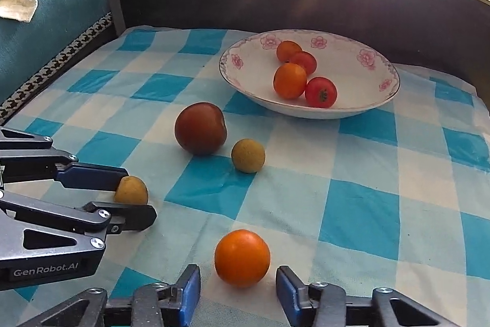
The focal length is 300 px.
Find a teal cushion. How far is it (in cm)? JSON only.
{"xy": [12, 52], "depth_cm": 25.8}
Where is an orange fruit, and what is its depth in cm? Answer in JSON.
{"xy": [242, 258], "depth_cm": 13.3}
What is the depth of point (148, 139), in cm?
25.4
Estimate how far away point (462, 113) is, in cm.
25.3
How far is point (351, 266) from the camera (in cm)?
16.8
